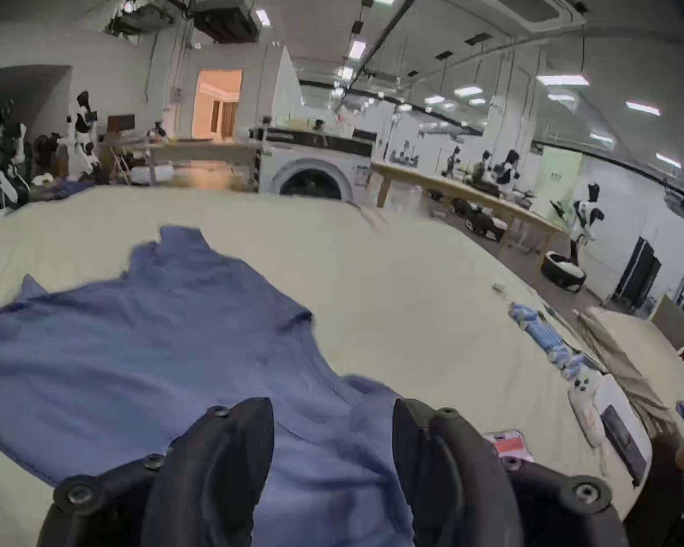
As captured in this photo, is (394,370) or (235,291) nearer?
(394,370)

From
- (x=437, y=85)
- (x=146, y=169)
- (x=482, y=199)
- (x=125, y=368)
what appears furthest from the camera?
(x=437, y=85)

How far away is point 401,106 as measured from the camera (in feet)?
21.108

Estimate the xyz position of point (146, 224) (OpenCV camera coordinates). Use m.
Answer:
(-0.473, -0.128, 0.497)

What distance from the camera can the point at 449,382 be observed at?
0.918 ft

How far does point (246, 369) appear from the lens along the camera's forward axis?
239 mm

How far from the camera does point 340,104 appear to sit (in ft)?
21.760

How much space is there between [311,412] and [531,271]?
3775 millimetres

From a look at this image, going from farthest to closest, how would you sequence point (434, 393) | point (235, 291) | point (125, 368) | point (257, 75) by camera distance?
point (257, 75)
point (235, 291)
point (434, 393)
point (125, 368)

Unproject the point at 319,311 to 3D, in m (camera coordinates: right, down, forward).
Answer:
(-0.031, 0.053, 0.354)

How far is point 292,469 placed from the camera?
0.533ft

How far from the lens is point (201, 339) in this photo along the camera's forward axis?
256 mm

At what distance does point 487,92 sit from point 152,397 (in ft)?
27.019

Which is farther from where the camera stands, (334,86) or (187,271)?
(334,86)

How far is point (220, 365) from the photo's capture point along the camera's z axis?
23.5 centimetres

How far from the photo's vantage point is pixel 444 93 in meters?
6.196

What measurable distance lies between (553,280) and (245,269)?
387.8 centimetres

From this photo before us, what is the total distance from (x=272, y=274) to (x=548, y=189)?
5.292m

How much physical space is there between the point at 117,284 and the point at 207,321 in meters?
0.176

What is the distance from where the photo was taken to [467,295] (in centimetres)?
49.8

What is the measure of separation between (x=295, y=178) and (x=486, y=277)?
1090 millimetres

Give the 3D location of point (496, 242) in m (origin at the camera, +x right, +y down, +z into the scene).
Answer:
(2.533, -0.538, 3.704)

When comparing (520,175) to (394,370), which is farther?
(520,175)
